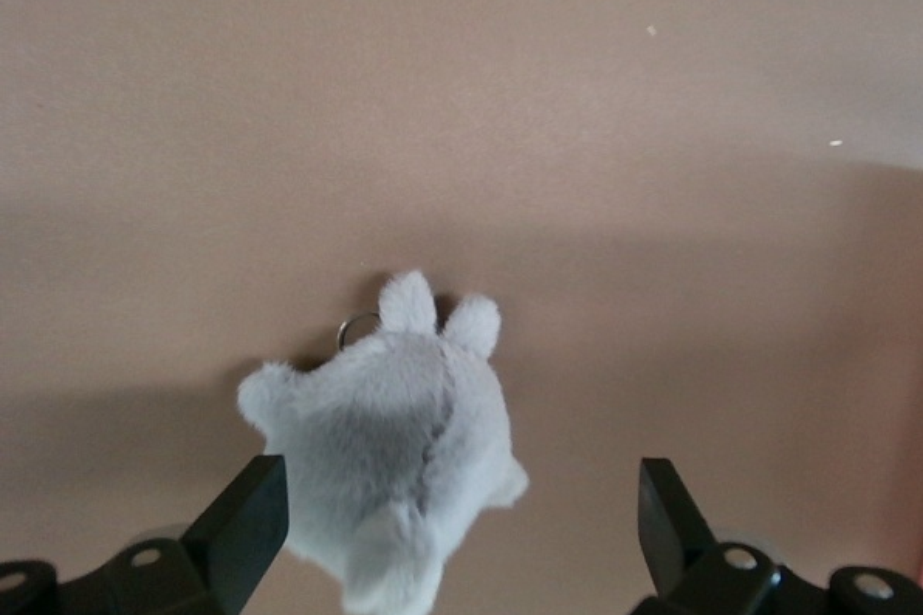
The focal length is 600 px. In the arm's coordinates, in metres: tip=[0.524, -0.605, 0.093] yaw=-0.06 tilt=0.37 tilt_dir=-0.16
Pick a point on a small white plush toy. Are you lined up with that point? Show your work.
Small white plush toy: pixel (395, 453)
Spot straight below the gripper: (427, 440)
Gap right in the picture ≈ -0.011 m
Gap up in the picture ≈ -0.004 m
Picture right, in the arm's axes = (cos(yaw), sin(yaw)) = (cos(-0.06), sin(-0.06)) = (0.998, -0.060)
Picture up, in the arm's axes = (-sin(yaw), cos(yaw)) = (0.060, 0.998)
Move = gap right × picture right + gap up × picture up = -0.011 × (0.998, -0.060) + (-0.004) × (0.060, 0.998) = (-0.011, -0.003) m
Target = tip + move = (0.524, -0.605) + (-0.011, -0.003) = (0.513, -0.608) m
Length of the move = √((-0.011)² + (-0.003)²) = 0.011 m
Lined up (within 0.02 m)? 0.011 < 0.02, so yes
